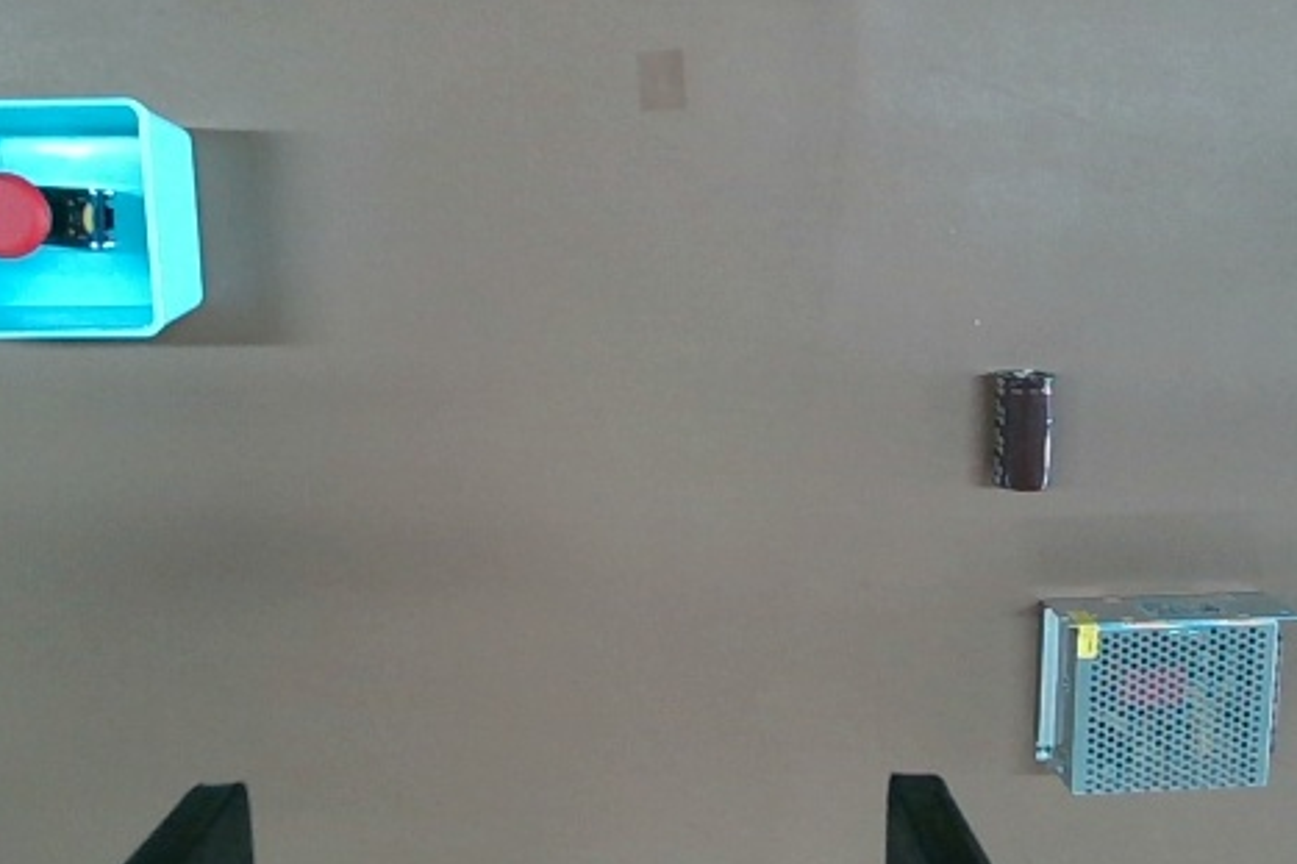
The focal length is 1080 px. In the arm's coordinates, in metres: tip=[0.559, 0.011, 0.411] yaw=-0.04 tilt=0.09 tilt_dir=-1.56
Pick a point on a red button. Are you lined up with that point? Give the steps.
Red button: pixel (4, 212)
Going straight down, the gripper lands at: (622, 379)
Offset right in the picture ≈ -0.276 m
Offset up in the picture ≈ 0.094 m
Picture right, in the arm's axes = (cos(yaw), sin(yaw)) = (cos(-0.04), sin(-0.04)) = (0.999, -0.040)
Picture up, in the arm's axes = (-sin(yaw), cos(yaw)) = (0.040, 0.999)
Move = offset right * picture right + offset up * picture up = -0.276 * (0.999, -0.040) + 0.094 * (0.040, 0.999) = (-0.272, 0.105) m
Target = tip + move = (0.559, 0.011) + (-0.272, 0.105) = (0.287, 0.116) m
Length of the move = sqrt((-0.272)^2 + 0.105^2) = 0.292 m
Lined up (within 0.02 m)? 0.292 >= 0.02, so no
